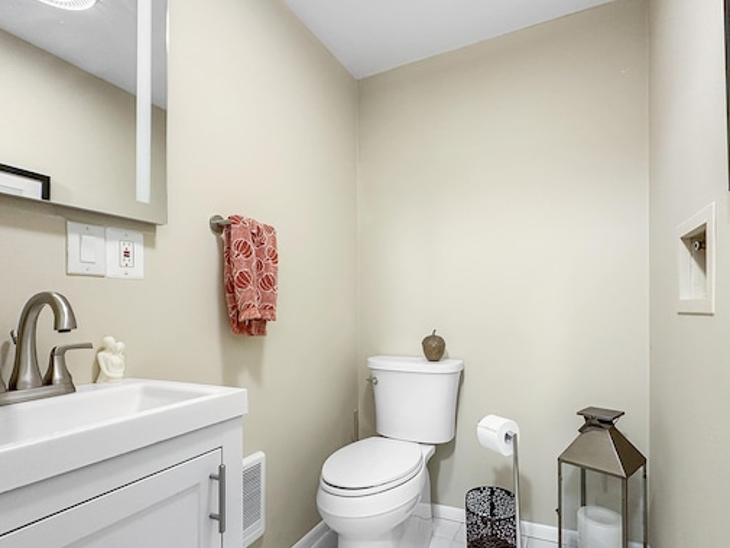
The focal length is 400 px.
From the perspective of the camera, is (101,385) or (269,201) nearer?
(101,385)

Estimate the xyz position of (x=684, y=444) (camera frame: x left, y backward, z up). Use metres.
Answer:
(-0.93, -1.08, -0.50)

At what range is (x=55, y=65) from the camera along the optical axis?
3.28 feet

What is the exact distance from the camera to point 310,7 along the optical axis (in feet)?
5.84

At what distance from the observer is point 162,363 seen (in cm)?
118

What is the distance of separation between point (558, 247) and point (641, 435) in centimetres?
85

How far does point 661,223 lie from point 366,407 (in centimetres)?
159

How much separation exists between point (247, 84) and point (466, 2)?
3.23 feet

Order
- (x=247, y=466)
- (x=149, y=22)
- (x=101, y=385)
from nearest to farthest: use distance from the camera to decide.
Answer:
(x=101, y=385), (x=149, y=22), (x=247, y=466)

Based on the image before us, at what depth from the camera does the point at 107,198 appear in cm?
106

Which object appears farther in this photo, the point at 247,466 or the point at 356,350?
the point at 356,350

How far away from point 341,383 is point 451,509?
80 centimetres

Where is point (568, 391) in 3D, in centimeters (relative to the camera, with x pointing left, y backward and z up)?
(-89, -167, -51)

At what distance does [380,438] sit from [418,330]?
0.55m

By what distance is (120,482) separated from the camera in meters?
0.69

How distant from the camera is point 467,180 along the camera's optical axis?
1.94 metres

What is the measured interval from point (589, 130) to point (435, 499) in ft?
6.09

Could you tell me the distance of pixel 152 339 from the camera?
116 centimetres

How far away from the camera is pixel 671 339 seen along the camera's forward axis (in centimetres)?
125

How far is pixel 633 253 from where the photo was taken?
1.60 metres

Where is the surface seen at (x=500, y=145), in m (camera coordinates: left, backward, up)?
(-0.65, -1.88, 0.61)

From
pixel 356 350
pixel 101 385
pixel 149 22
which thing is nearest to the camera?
pixel 101 385

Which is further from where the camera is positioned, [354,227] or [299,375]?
[354,227]
